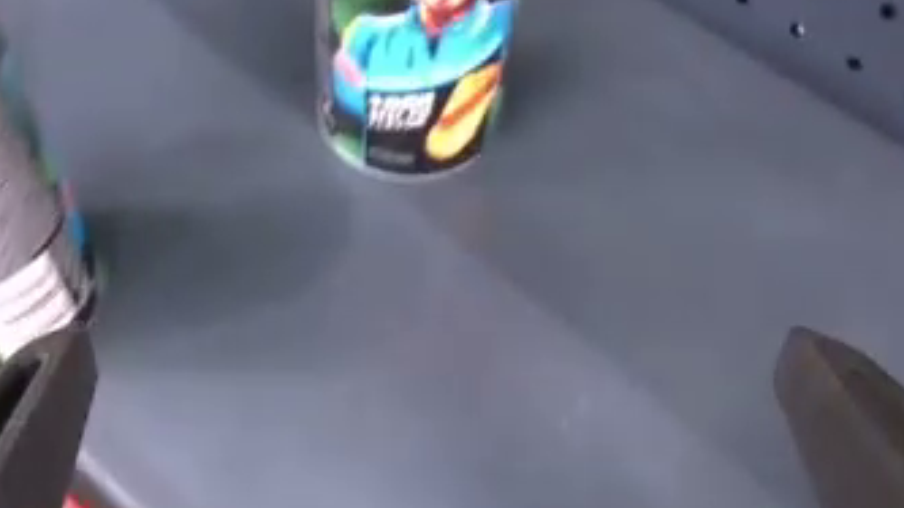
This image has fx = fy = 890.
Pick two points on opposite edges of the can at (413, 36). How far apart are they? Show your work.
Actual span ≈ 5.9 cm
Edges: (318, 36), (509, 36)
Apparent span = 509 - 318 = 191 px
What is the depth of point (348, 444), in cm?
26.7
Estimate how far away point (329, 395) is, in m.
0.274
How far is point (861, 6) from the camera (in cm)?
30.8
